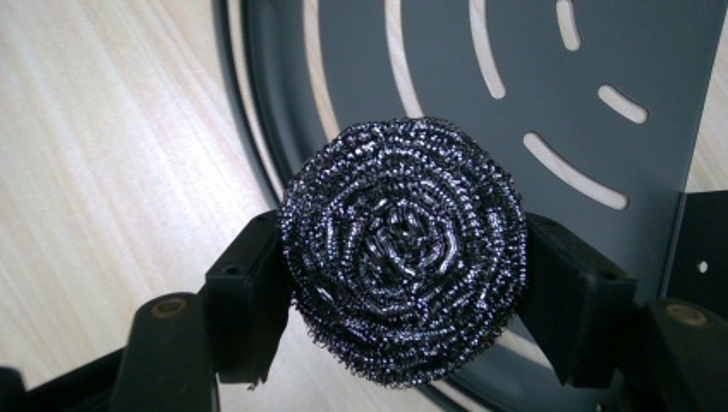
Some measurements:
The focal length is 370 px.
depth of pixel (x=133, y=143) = 19.0 cm
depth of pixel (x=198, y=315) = 6.1 cm
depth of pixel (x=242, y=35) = 18.5 cm
